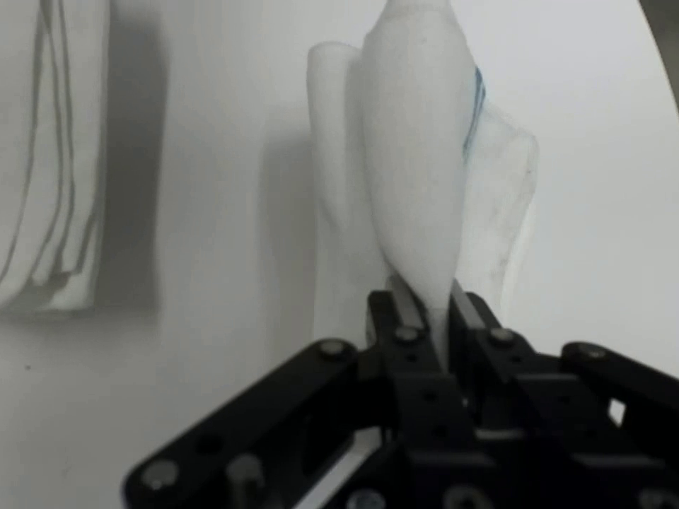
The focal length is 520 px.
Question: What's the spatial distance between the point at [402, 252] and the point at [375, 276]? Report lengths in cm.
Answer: 2.1 cm

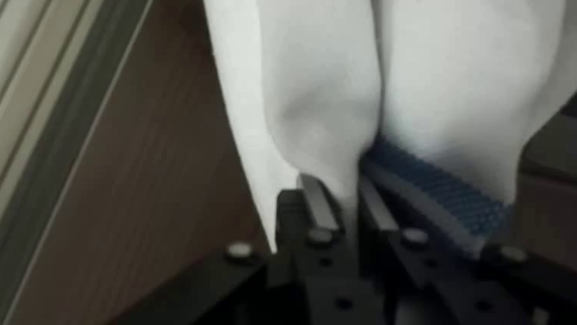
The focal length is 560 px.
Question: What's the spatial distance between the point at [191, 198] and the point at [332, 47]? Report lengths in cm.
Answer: 20.5 cm

